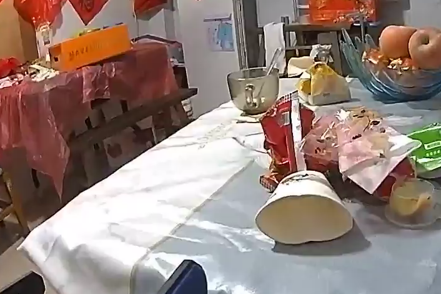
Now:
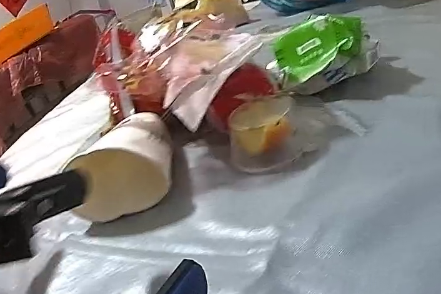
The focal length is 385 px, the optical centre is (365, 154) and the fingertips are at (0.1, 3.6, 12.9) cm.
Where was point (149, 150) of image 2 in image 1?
[340, 201]
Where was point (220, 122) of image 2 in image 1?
[383, 191]
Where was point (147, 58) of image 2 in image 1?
[328, 134]
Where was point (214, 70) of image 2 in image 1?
[386, 156]
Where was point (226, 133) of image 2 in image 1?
[384, 198]
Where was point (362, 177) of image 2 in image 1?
out of view
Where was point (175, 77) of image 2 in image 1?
[345, 151]
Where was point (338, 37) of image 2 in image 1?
out of view
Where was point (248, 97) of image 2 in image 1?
[398, 176]
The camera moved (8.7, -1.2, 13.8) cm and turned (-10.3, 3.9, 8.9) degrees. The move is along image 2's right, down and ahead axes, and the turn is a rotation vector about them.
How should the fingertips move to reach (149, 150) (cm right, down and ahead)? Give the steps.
Match in image 1: (340, 201)
Lens distortion: too large to triangulate
Estimated depth ≈ 20.9 cm
Right of the camera ≈ -13.2 cm
Down from the camera ≈ -0.3 cm
From the fingertips = (right, down, depth) - fingertips = (-13.2, -0.3, 20.9) - (0.1, 3.6, 12.9) = (-13.3, -3.9, 8.0) cm
Between the fingers? no
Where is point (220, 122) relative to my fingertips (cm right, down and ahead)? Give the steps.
Match in image 1: (383, 191)
Lens distortion: small
Without the rotation = (383, 191) rotated by (10.3, -3.9, -8.9) degrees = (357, 121)
Disparity in x = 357 - 220 = 137 px
Pixels from centre = 357 - 365 = -8 px
Depth = (focal length * move right - pixels from centre * move ahead) / disparity = (385 * 8.7 - (-8) * 13.8) / 137 = (3349.5 - (-110.4)) / 137 = 3459.9 / 137 = 25.3 cm
Right of the camera ≈ -10.0 cm
Down from the camera ≈ -2.2 cm
From the fingertips = (right, down, depth) - fingertips = (-10.0, -2.2, 25.3) - (0.1, 3.6, 12.9) = (-10.1, -5.8, 12.4) cm
Between the fingers? no
